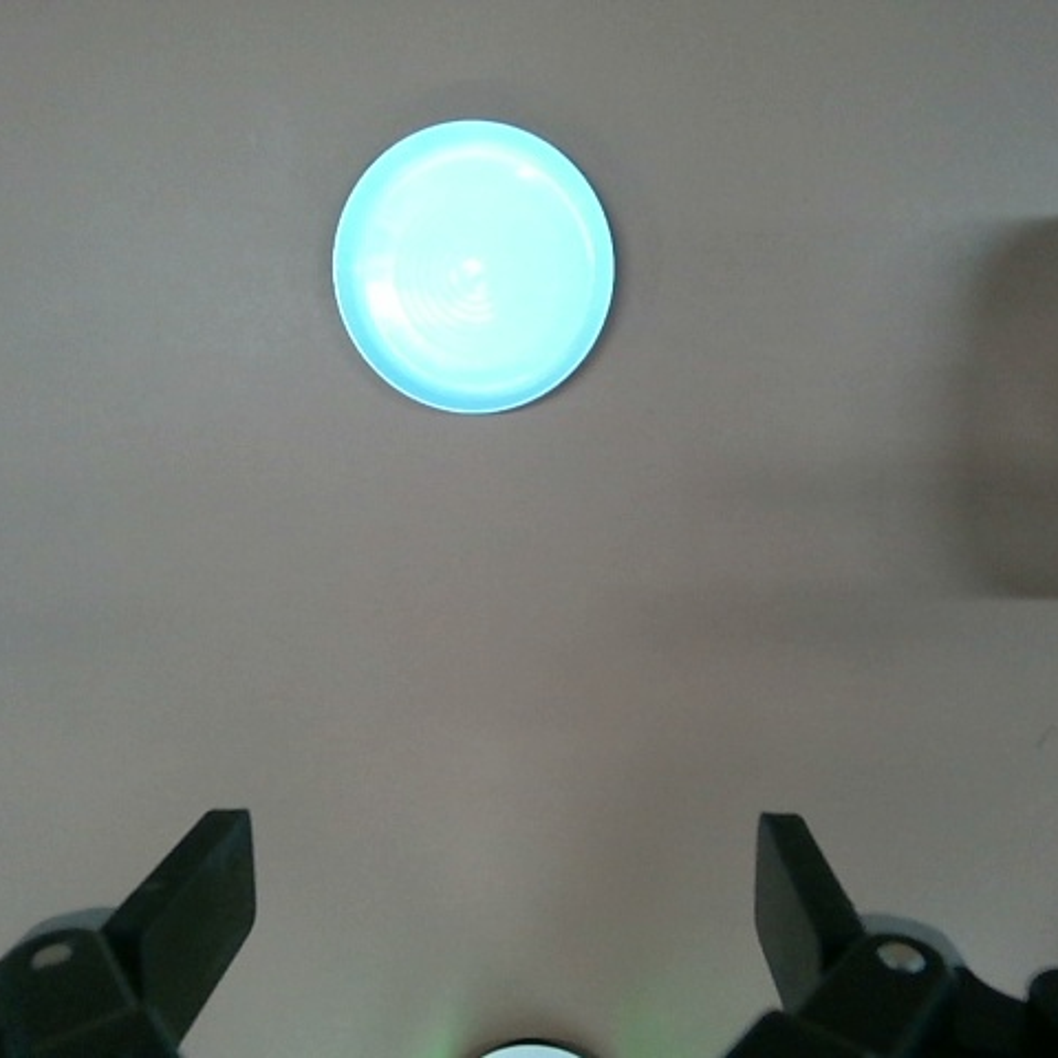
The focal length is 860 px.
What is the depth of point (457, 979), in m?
0.68
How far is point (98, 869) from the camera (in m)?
0.67
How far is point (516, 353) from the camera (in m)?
0.58
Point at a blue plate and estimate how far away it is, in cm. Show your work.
Pixel: (474, 252)
Edge pixels: (372, 165), (575, 367)
Apparent span = √((575 − 372)² + (367 − 165)²) = 286 px
True span ≈ 18.5 cm
Distance from the camera = focal length × true span / apparent span = 860 × 18.5 / 286 = 55.6 cm
